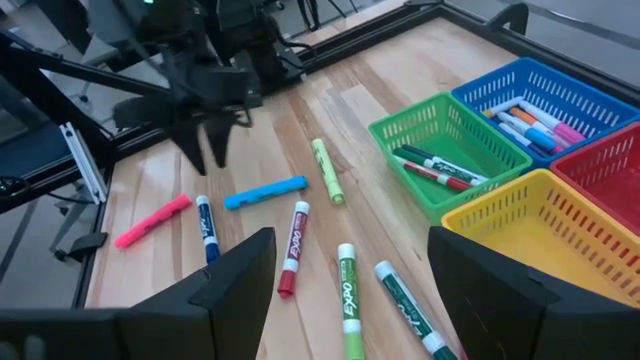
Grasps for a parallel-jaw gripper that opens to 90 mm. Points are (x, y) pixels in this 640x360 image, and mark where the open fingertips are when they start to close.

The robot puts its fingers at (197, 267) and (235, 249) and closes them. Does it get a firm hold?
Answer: No

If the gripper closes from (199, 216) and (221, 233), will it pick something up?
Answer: No

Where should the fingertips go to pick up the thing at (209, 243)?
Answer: [[197, 232], [222, 220]]

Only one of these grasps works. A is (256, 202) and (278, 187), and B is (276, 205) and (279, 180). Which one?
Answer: B

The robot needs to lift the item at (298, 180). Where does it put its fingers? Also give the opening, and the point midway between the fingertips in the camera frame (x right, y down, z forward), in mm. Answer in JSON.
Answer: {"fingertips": [[260, 215], [266, 179]], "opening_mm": 65, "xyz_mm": [-81, 20, 456]}

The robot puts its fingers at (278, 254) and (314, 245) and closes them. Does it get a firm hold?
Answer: Yes

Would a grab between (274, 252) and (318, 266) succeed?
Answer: Yes

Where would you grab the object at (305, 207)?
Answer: [[282, 248], [311, 247]]

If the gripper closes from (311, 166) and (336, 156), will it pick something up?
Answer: Yes

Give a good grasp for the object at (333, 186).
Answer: [[315, 176], [340, 167]]

